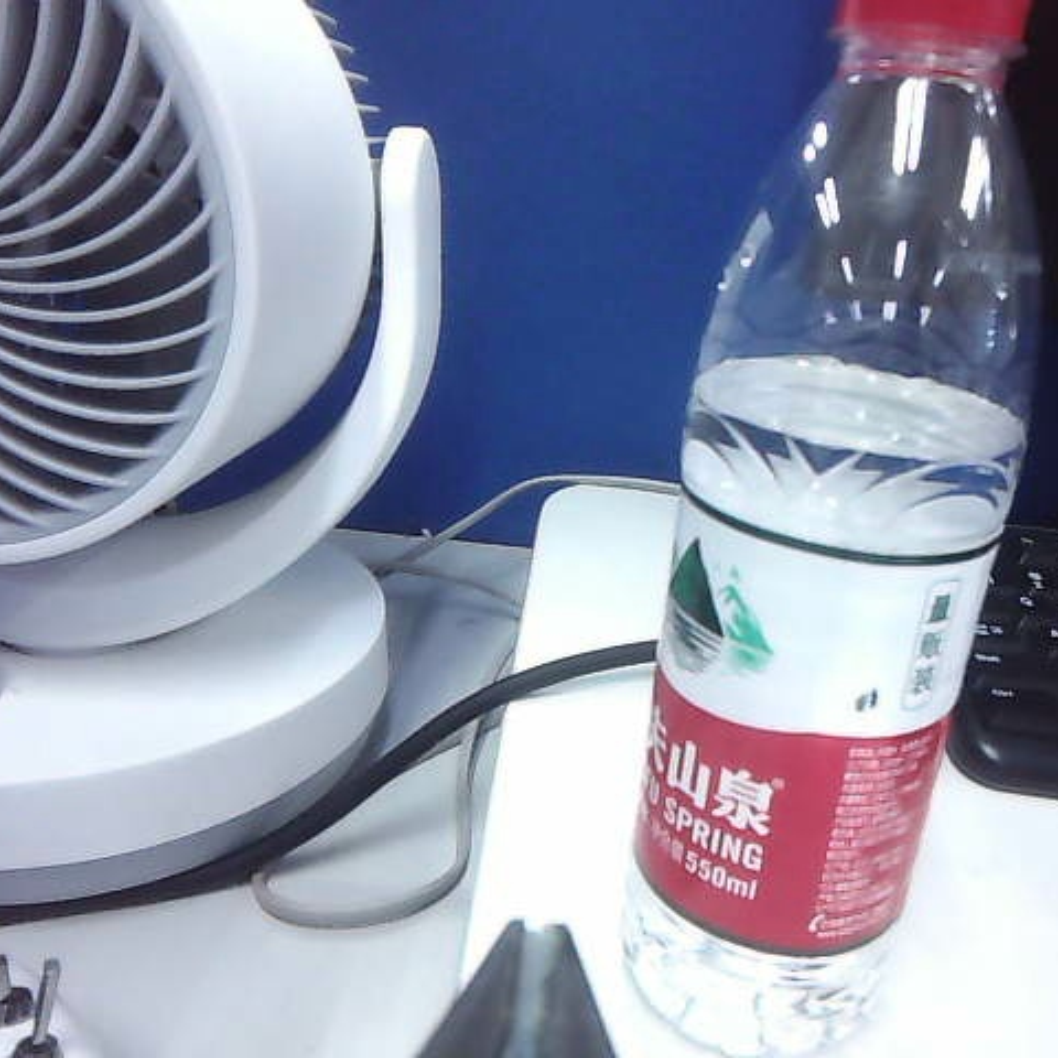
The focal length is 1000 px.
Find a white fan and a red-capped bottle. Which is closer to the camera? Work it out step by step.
White fan: at (142, 177), depth ≈ 24.8 cm
Red-capped bottle: at (858, 428), depth ≈ 16.7 cm
Compare the depths: 16.7 < 24.8
Closer to the camera: red-capped bottle
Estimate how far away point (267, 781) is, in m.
0.309
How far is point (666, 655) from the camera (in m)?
0.202
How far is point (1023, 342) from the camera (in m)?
0.171
